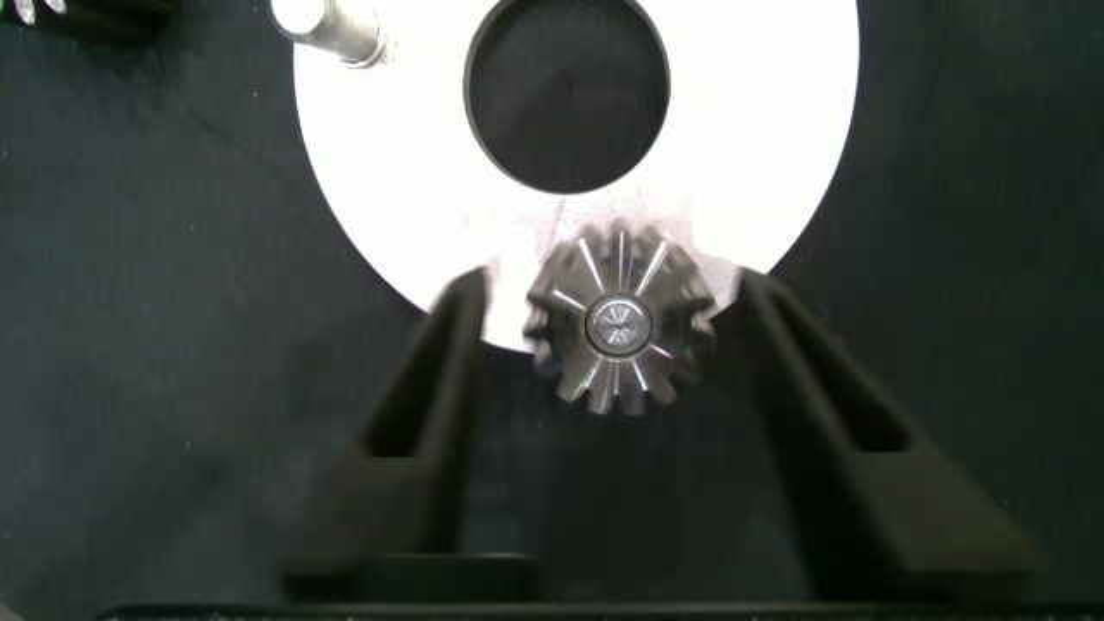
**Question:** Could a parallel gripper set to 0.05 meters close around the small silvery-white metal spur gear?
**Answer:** Yes.

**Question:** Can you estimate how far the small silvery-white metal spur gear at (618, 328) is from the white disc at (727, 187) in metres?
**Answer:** 0.052

